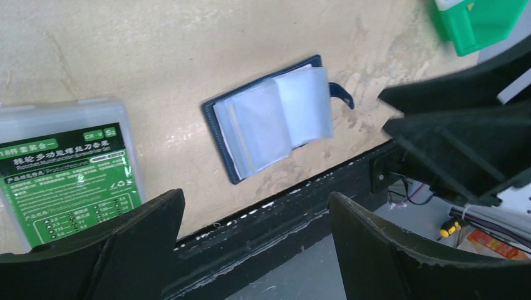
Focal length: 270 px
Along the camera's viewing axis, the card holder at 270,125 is 31 cm out.
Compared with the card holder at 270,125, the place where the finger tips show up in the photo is lower.
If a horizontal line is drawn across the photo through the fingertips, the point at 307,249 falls below it.
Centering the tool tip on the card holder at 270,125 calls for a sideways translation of 1 cm to the right.
